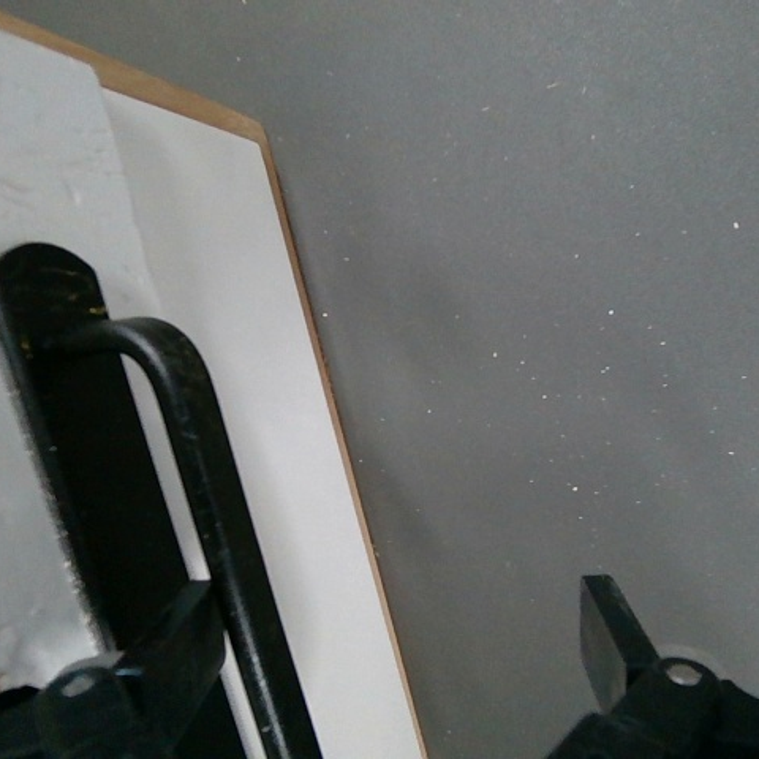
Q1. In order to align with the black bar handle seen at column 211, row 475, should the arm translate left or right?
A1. Left

